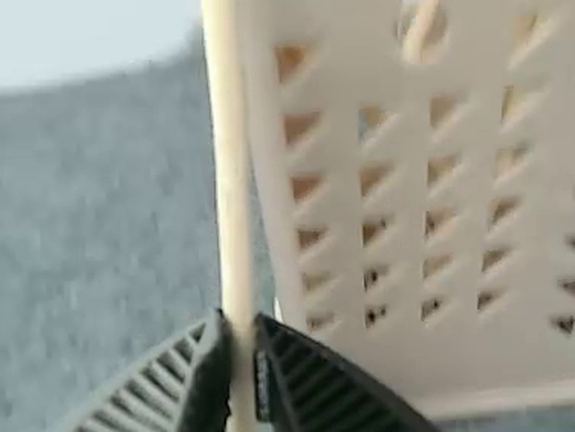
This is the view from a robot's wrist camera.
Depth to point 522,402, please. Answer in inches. approximately 8.6 inches
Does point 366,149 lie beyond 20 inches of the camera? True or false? false
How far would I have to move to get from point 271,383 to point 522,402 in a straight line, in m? approximately 0.133 metres
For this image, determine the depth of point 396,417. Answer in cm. approximately 9.8 centimetres
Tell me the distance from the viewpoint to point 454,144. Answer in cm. approximately 16.5 centimetres
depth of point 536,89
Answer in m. approximately 0.157 metres
